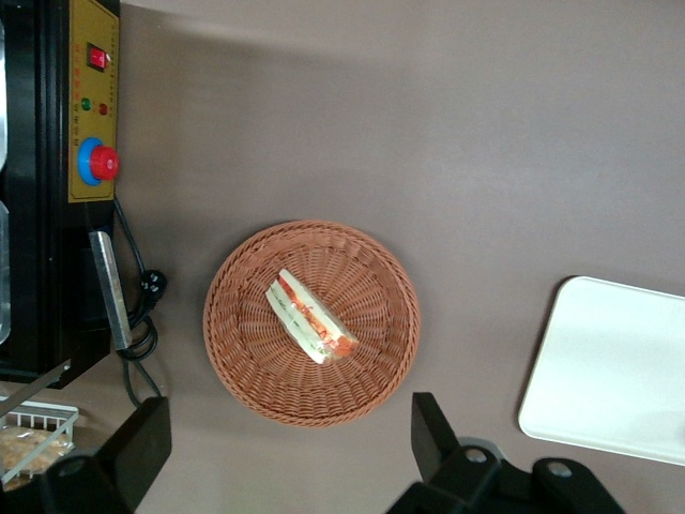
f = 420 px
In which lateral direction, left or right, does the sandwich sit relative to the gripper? left
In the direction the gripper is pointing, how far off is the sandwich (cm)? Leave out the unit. 35.1
